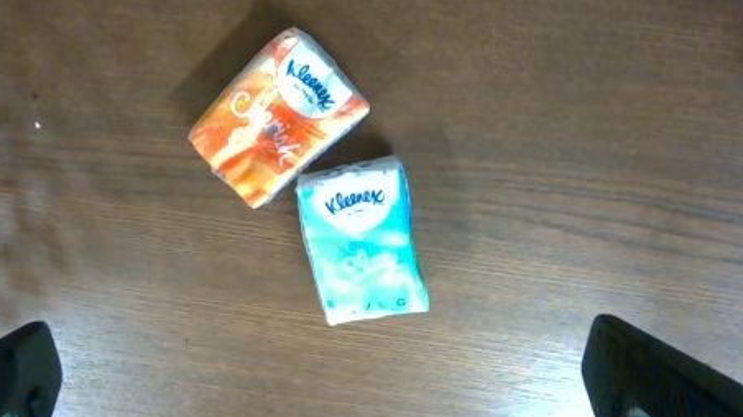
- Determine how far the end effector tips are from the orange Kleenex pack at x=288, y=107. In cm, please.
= 16.9
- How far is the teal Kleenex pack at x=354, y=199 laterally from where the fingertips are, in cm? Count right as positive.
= 1.4
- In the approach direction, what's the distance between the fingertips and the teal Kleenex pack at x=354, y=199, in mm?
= 147
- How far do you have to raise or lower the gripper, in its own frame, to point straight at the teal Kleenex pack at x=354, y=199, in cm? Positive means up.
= -5.5
